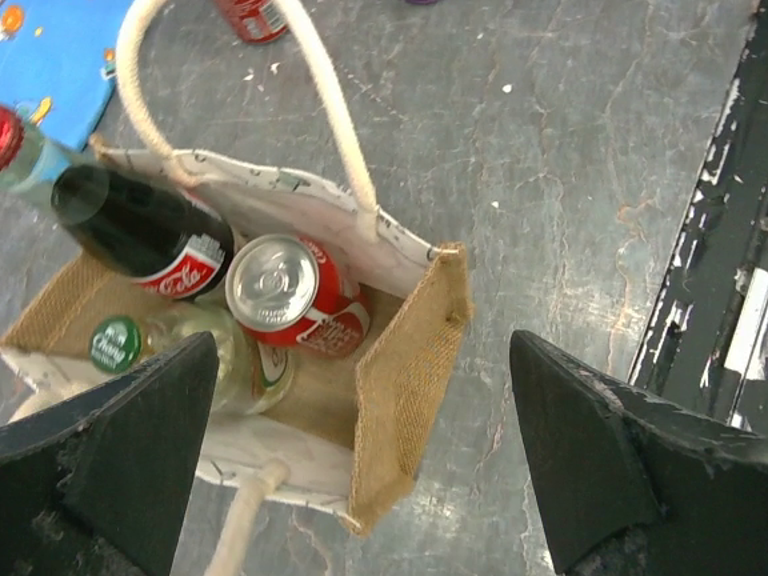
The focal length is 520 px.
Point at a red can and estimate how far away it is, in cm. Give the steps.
Location: (287, 292)
Opposite edges: (289, 345), (310, 239)
Size in pixels = √((310 − 289)² + (345 − 239)²) = 108 px
True size ≈ 6.0 cm
Depth = focal length × true size / size in pixels = 520 × 6.0 / 108 = 28.9 cm
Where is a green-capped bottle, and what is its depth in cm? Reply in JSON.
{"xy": [114, 342], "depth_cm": 23.4}
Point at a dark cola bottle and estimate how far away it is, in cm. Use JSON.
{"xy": [135, 226], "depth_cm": 24.1}
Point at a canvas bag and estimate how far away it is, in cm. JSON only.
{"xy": [414, 379], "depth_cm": 31.9}
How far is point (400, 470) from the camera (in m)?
0.335
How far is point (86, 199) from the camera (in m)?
0.217
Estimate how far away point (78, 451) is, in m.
0.078
